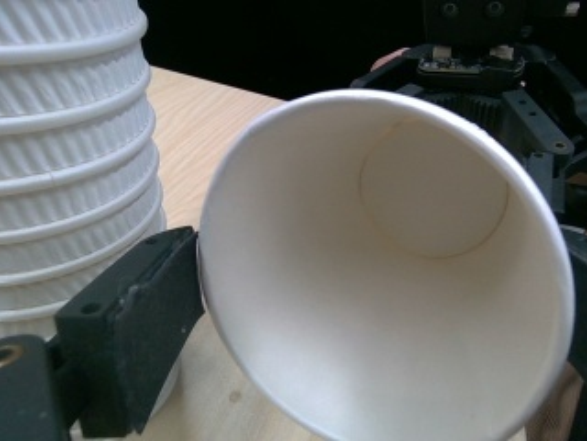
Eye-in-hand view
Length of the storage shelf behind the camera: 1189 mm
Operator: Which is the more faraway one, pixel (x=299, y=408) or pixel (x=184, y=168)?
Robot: pixel (x=184, y=168)
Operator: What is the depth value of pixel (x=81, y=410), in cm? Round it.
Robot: 7
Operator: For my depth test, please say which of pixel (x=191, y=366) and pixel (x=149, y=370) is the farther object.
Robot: pixel (x=191, y=366)
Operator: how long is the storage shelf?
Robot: The storage shelf is 1189 mm long.
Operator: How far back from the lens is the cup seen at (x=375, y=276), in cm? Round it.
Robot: 12
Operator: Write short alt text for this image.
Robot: A black robot gripper by an open white paper cup, with a stack of ribbed white cups on a light wood table.
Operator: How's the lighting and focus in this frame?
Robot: The foreground is evenly lit and reasonably clear, while the background is very dark.
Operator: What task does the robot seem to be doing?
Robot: Handling or stacking paper cups
